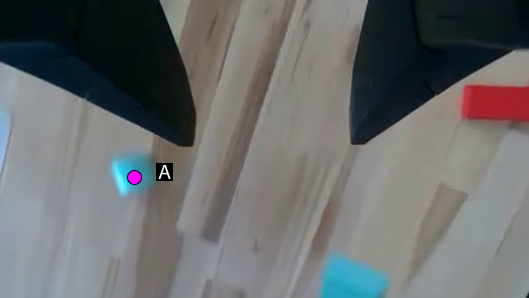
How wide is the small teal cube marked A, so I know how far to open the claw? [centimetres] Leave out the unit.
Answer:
3.7
